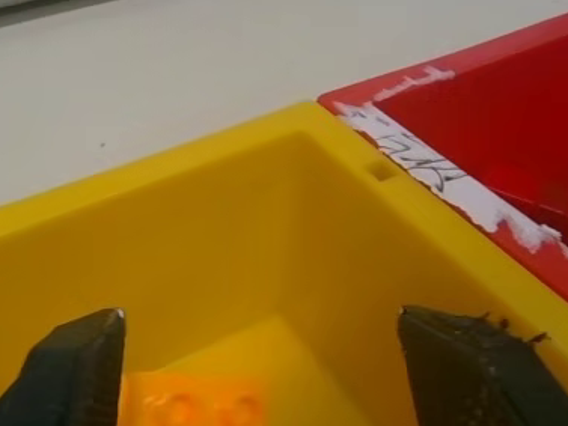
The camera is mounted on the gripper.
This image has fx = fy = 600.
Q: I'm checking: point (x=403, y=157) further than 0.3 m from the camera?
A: no
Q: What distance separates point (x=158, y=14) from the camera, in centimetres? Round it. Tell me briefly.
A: From where the picture was taken, point (x=158, y=14) is about 38 cm away.
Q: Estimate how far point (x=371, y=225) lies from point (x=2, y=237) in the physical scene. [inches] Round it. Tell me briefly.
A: The Euclidean distance from point (x=2, y=237) to point (x=371, y=225) measures 3 in.
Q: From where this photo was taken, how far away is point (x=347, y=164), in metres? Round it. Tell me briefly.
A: Seen from the camera, point (x=347, y=164) lies at a depth of 0.15 m.
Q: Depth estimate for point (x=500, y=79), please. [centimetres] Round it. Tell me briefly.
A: The depth of point (x=500, y=79) is 19 cm.
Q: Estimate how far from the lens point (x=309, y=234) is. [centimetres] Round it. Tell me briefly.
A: Point (x=309, y=234) has a depth from the camera of 17 cm.
